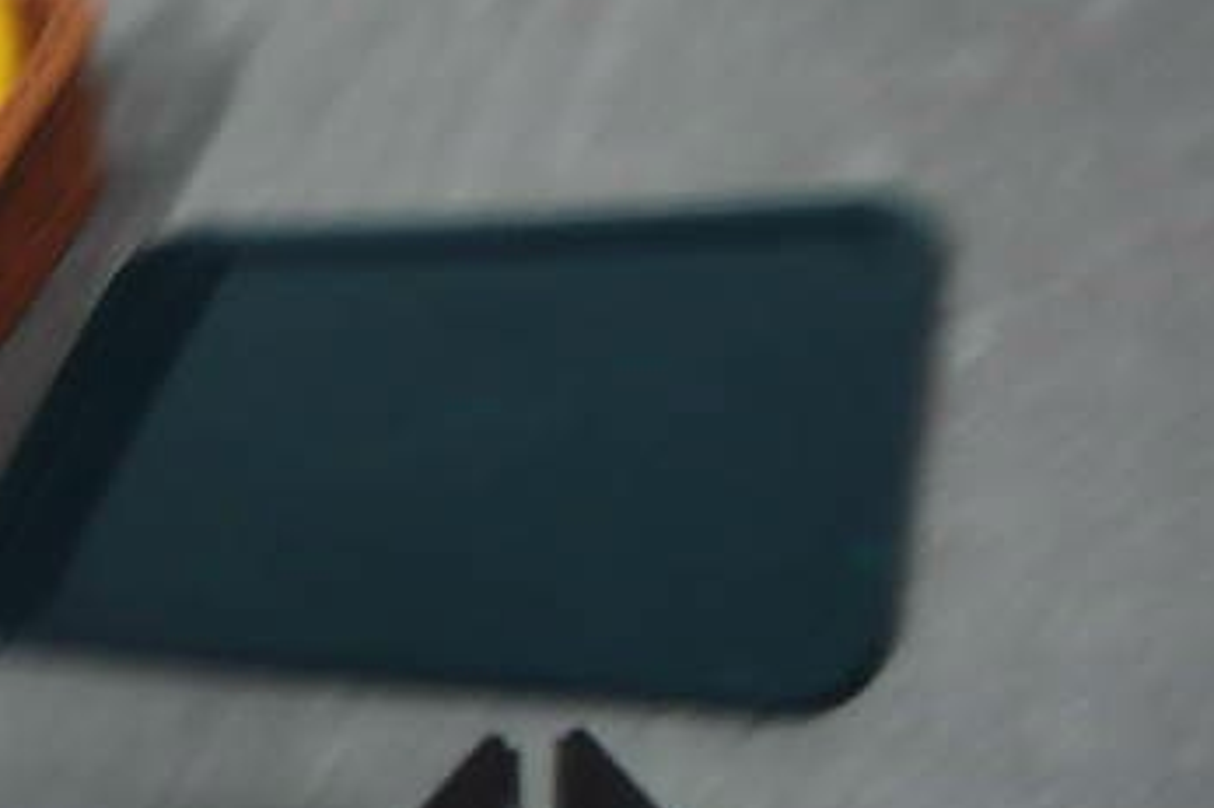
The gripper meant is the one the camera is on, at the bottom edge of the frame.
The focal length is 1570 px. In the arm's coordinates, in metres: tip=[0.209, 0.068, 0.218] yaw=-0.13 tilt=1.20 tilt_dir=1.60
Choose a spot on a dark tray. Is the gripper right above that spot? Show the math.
Dark tray: at (484, 452)
Spot straight below the gripper: below the image
Offset right in the image ≈ -0.082 m
Offset up in the image ≈ 0.225 m
Image right, in the arm's axes = (cos(yaw), sin(yaw)) = (cos(-0.13), sin(-0.13)) = (0.992, -0.130)
Image up, in the arm's axes = (-sin(yaw), cos(yaw)) = (0.130, 0.992)
Move = offset right * image right + offset up * image up = -0.082 * (0.992, -0.130) + 0.225 * (0.130, 0.992) = (-0.052, 0.234) m
Target = tip + move = (0.209, 0.068) + (-0.052, 0.234) = (0.157, 0.302) m
Distance to move = sqrt((-0.052)^2 + 0.234^2) = 0.240 m
Lined up (within 0.02 m)? 0.240 >= 0.02, so no
